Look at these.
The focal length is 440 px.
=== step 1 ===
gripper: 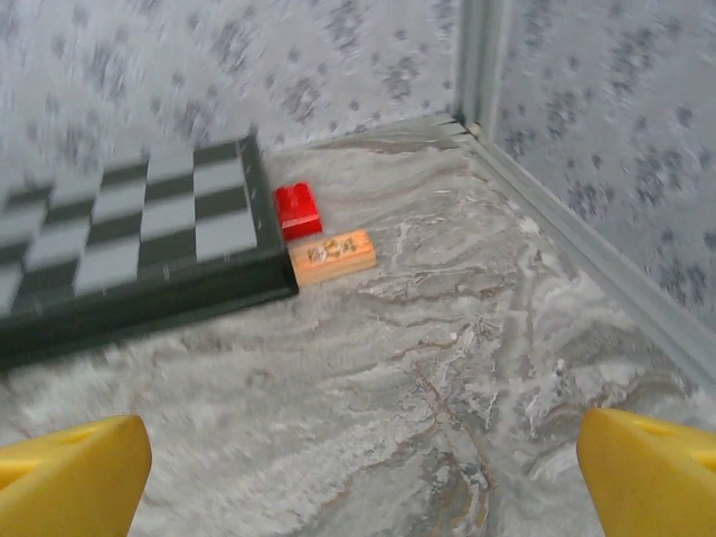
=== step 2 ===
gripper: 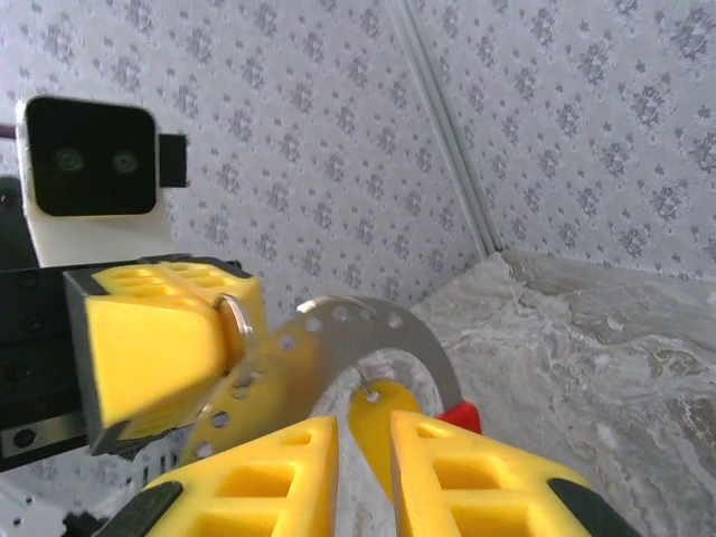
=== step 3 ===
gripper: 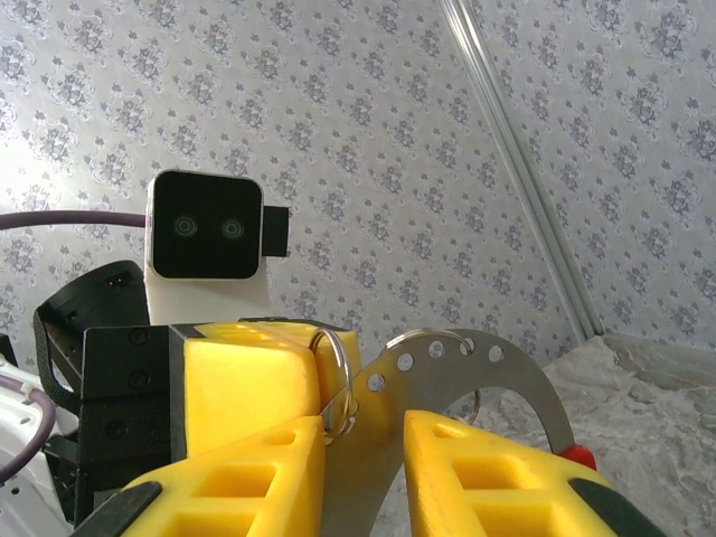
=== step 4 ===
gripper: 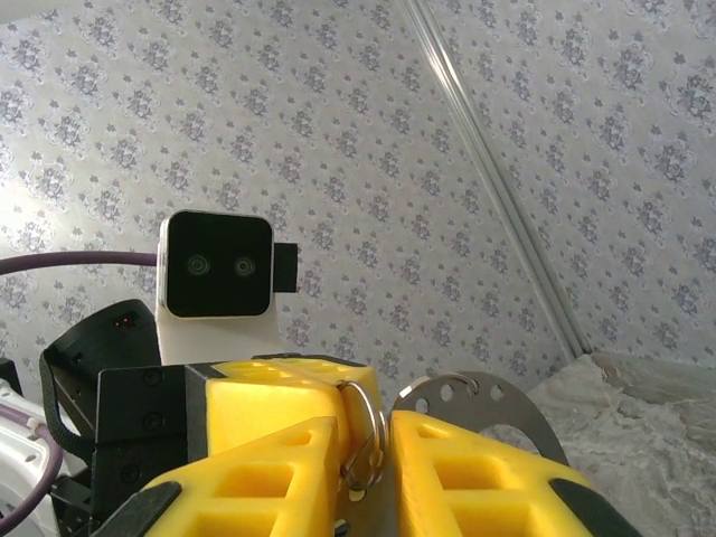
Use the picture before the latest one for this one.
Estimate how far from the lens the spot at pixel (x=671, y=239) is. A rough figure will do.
24 inches
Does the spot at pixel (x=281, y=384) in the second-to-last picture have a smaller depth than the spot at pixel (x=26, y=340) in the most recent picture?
Yep
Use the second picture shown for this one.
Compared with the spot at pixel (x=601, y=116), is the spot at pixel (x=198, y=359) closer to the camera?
Yep
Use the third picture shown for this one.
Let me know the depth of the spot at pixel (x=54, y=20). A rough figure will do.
26 inches
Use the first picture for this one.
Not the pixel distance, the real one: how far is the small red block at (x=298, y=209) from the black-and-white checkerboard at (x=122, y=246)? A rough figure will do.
5 inches
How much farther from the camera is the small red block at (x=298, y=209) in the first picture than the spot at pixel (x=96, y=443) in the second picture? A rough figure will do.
9 inches
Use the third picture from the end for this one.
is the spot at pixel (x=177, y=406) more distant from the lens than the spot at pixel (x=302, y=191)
Nope
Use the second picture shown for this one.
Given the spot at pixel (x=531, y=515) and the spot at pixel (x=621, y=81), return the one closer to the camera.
The spot at pixel (x=531, y=515)
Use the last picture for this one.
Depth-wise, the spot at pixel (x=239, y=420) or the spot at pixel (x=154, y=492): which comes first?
The spot at pixel (x=154, y=492)
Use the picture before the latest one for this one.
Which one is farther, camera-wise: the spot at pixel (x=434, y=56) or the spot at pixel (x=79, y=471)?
The spot at pixel (x=434, y=56)
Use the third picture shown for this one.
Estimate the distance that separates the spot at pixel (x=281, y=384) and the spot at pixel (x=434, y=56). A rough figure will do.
32 inches
